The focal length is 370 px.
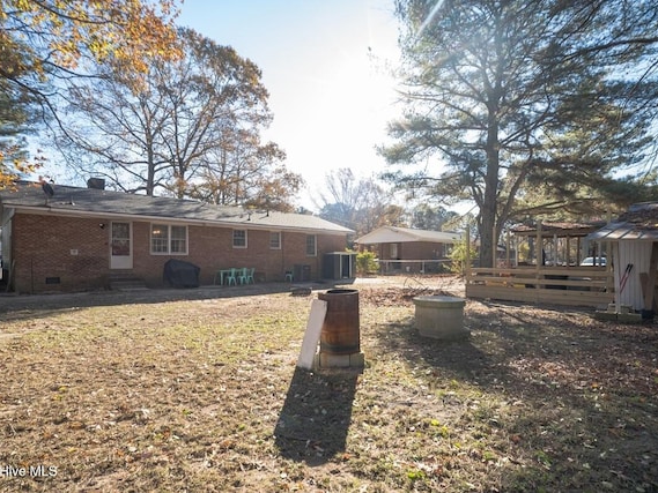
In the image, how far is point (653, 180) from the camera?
1305 centimetres

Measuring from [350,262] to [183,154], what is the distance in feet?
50.7

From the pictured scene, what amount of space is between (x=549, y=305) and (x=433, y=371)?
773cm

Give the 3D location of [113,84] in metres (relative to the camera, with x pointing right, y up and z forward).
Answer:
(-13.20, 9.90, 22.27)

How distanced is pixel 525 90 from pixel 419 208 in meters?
12.7

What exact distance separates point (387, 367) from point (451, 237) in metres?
33.5

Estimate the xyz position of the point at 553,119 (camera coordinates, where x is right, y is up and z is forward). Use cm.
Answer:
(739, 419, 1231)

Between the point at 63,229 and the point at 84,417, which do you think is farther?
the point at 63,229

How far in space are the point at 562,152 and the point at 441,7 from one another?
38.3 feet

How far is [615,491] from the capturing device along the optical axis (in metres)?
2.51

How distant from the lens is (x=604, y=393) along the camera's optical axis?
4.22 m

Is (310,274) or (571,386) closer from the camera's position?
(571,386)

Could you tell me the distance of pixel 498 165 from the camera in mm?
15314

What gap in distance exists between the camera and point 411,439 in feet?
10.4

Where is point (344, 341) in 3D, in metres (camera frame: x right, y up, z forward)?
(0.19, -1.26, 4.88)

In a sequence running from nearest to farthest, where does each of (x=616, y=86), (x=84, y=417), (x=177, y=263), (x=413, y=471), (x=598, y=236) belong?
1. (x=413, y=471)
2. (x=84, y=417)
3. (x=616, y=86)
4. (x=598, y=236)
5. (x=177, y=263)

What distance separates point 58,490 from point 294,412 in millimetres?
1919

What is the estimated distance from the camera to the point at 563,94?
7.66m

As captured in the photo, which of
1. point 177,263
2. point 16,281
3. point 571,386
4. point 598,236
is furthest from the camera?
point 177,263

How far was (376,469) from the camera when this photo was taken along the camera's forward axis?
2.74m

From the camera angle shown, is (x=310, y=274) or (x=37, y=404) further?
(x=310, y=274)

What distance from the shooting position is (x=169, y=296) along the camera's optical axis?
12012mm

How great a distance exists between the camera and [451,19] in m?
5.66
